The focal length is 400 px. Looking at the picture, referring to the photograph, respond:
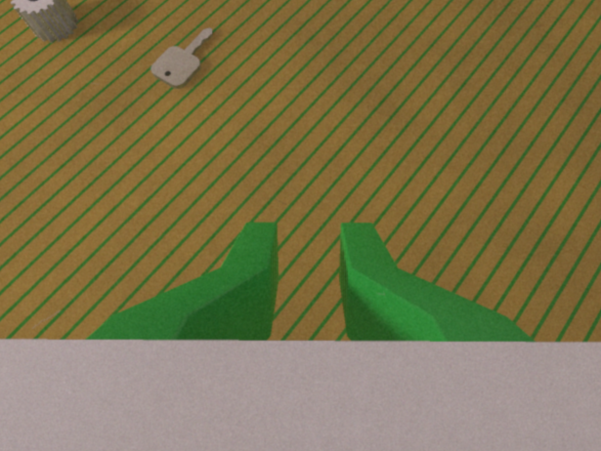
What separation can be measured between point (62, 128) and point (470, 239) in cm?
24.4

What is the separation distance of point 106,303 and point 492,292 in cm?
19.9

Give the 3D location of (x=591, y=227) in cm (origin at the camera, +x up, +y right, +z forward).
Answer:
(-0.1, 15.9, 21.8)

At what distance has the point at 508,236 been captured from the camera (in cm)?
21.7

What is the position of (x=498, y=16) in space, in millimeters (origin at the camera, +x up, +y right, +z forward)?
(140, 133, 268)

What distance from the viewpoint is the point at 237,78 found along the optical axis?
252 millimetres

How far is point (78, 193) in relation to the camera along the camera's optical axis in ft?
0.743

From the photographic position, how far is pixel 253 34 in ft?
0.864

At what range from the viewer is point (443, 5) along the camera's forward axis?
10.67 inches

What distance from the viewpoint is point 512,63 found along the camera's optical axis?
0.255 m

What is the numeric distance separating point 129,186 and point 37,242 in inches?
2.18

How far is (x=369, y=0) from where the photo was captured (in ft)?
0.895

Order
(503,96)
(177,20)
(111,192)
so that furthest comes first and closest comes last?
(177,20), (503,96), (111,192)

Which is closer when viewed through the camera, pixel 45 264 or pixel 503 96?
pixel 45 264

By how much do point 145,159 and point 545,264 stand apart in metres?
0.229

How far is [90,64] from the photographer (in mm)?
256
